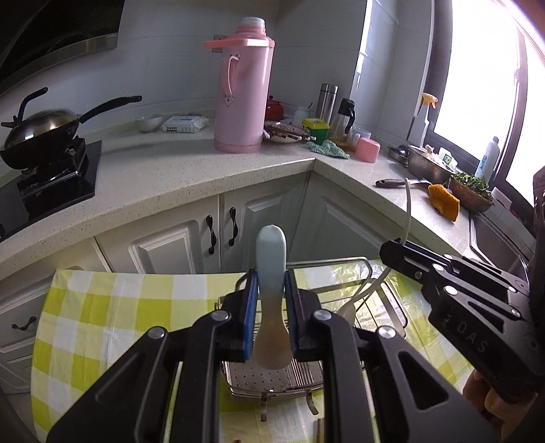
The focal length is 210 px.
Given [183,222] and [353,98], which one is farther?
[353,98]

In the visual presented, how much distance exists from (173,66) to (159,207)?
0.710 m

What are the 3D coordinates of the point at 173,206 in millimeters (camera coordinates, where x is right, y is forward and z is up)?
(-188, 372, 34)

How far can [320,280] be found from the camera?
0.365 meters

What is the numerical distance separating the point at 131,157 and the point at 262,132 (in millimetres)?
371

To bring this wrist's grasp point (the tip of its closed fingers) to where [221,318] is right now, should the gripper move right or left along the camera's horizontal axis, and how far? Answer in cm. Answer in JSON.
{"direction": "left", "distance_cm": 2.0}

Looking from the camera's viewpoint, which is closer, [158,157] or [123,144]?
[158,157]

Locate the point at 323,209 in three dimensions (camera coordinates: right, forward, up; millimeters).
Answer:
(165, 652, 46)

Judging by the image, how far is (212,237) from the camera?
20.45 inches

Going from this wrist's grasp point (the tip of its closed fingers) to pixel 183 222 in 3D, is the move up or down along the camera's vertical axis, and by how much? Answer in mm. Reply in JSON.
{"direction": "up", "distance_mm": 40}

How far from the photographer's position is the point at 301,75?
75.2cm

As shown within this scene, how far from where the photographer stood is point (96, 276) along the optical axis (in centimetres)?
27.6

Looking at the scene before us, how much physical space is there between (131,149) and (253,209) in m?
0.419

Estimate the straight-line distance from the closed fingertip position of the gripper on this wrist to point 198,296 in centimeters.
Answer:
22.2

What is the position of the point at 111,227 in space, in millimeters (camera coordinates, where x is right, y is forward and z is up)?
(-287, 298, -7)

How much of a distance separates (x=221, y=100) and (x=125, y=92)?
0.522m

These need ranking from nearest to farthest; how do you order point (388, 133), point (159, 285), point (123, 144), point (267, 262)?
1. point (267, 262)
2. point (159, 285)
3. point (123, 144)
4. point (388, 133)

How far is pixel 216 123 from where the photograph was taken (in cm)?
49.9

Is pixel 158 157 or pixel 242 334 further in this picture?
pixel 158 157

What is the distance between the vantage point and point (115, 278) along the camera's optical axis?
11.37 inches

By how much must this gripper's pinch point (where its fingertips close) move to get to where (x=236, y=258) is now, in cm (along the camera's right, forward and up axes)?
(-11.1, 52.2, -7.3)

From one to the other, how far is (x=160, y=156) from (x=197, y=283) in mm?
350

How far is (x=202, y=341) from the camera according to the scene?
0.063m

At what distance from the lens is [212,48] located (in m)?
0.665

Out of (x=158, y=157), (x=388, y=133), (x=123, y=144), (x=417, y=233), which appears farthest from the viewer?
(x=388, y=133)

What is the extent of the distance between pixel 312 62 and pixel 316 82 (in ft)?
0.343

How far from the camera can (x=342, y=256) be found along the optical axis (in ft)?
2.125
